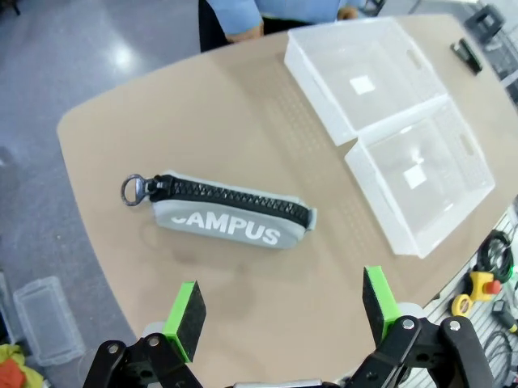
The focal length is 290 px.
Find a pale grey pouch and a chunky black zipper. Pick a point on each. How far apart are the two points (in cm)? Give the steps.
Pale grey pouch: at (189, 204), depth ≈ 33.5 cm
Chunky black zipper: at (164, 187), depth ≈ 33.6 cm
Offset in the image plane ≈ 3.7 cm
Depth offset = 33.6 - 33.5 = 0.1 cm
Straight-line distance = √(offset in the image plane² + depth offset²) = √(3.7² + 0.1²) = 3.7 cm
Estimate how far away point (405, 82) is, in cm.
56.8
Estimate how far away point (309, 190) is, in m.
0.47
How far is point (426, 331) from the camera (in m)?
0.09
